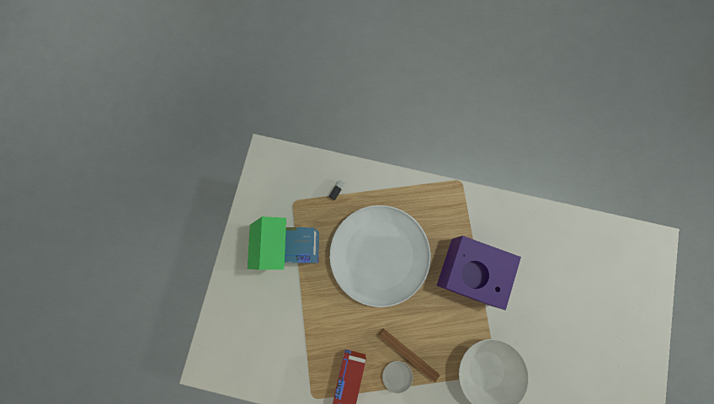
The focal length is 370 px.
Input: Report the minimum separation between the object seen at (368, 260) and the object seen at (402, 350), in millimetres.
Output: 43
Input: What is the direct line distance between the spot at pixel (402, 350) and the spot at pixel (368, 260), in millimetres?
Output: 180
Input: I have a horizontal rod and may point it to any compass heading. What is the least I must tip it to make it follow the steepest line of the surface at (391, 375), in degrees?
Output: 0
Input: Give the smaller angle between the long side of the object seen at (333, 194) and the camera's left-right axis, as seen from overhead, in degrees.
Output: 60
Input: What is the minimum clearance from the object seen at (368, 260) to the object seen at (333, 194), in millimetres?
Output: 47
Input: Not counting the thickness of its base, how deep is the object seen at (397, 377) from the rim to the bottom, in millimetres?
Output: 6
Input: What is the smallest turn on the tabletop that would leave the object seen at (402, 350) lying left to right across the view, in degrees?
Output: 39
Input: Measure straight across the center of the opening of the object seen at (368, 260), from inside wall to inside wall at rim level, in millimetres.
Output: 193
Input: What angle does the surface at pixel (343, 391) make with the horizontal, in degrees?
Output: 0
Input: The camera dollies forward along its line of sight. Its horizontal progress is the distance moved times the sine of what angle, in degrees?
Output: 10
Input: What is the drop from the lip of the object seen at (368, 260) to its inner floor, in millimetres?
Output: 21
